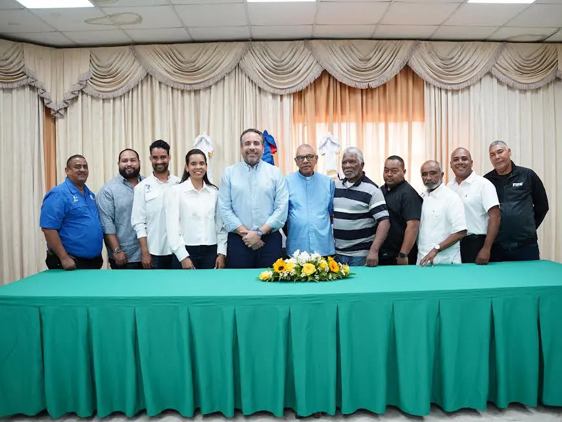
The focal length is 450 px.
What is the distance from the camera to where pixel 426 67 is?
17.2 feet

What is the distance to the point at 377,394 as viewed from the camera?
2.33m

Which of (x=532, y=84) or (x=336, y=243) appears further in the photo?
(x=532, y=84)

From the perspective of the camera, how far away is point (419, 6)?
4308 mm

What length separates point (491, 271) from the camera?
277cm

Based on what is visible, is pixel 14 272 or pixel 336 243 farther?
pixel 14 272

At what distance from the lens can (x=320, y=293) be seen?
2.29 meters

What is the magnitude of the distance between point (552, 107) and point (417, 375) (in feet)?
14.8

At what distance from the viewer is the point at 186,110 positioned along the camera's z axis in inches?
214

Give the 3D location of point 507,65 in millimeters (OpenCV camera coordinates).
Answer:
(2669, -1714, 5286)

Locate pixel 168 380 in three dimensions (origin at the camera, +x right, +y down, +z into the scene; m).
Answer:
(-0.58, 0.87, 2.36)

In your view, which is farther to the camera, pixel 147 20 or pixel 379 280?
pixel 147 20

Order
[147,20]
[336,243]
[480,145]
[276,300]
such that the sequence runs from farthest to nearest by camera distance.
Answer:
1. [480,145]
2. [147,20]
3. [336,243]
4. [276,300]

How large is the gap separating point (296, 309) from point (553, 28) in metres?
4.59

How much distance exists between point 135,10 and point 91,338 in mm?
3246

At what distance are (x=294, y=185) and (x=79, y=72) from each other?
339 cm

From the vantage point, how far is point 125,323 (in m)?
2.32

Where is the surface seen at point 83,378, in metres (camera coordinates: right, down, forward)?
(-1.01, 0.85, 2.35)

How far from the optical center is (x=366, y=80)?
525 cm

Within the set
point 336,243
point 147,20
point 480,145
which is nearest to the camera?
point 336,243

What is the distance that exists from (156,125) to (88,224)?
7.91 feet

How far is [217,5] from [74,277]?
2803 mm

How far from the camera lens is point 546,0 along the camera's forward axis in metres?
4.20
